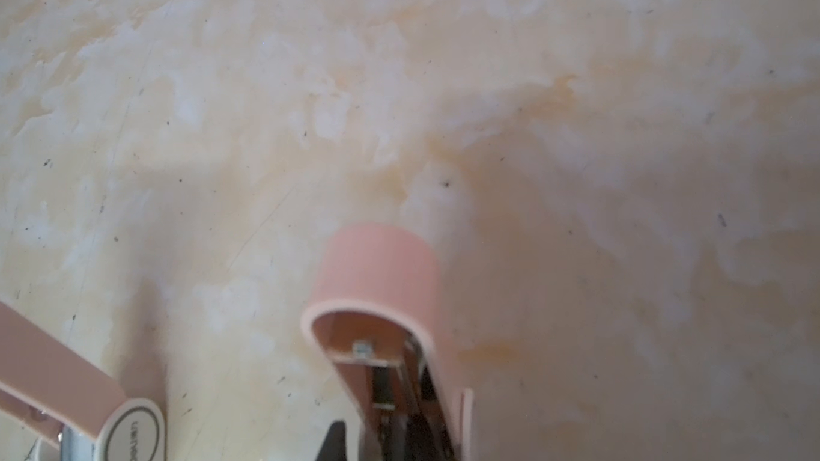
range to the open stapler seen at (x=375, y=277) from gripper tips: 5 cm.
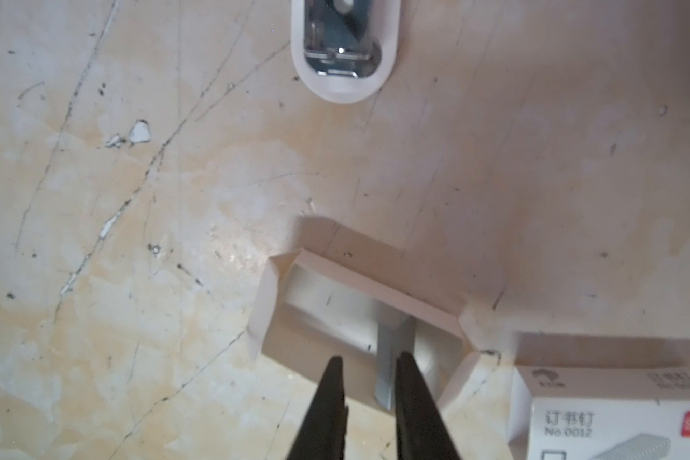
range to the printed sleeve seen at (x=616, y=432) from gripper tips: 7 cm.
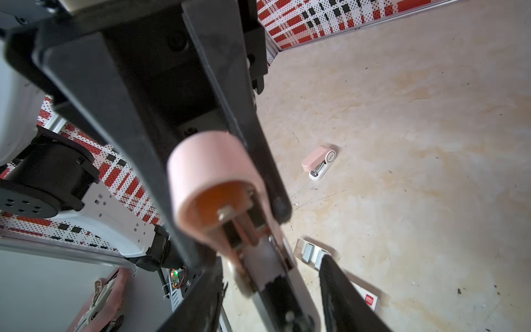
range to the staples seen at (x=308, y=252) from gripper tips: 24 cm.
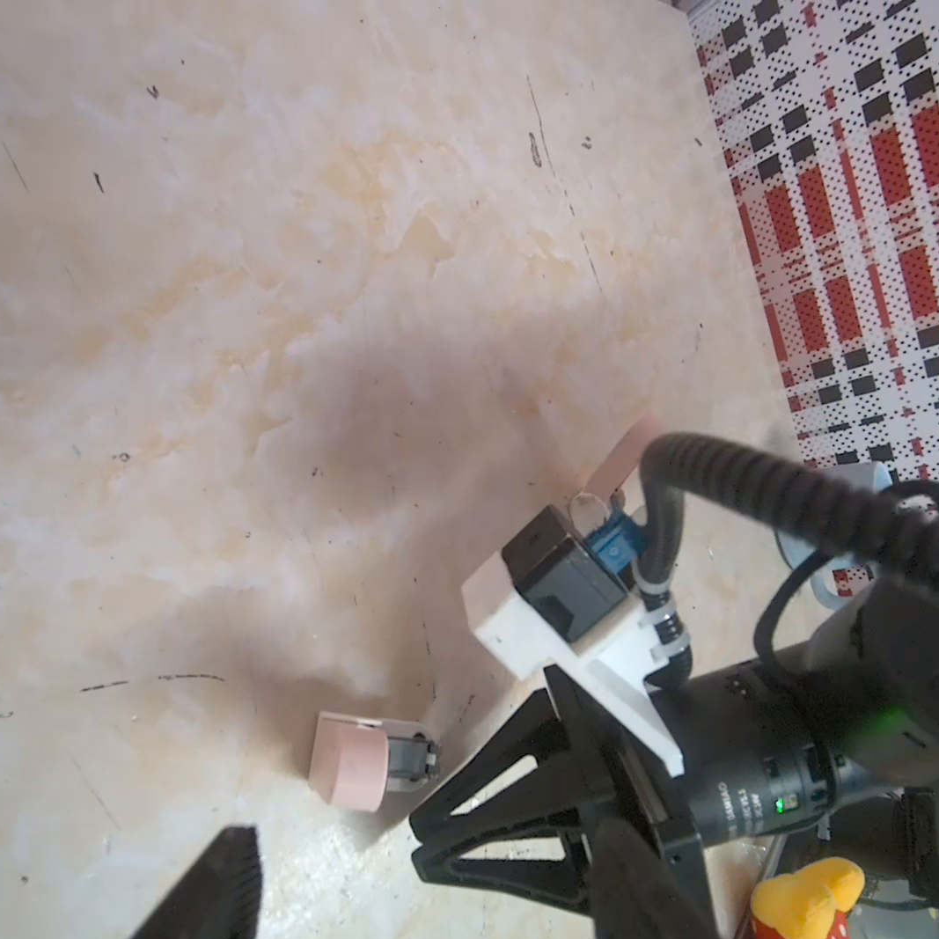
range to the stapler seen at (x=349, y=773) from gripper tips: 14 cm.
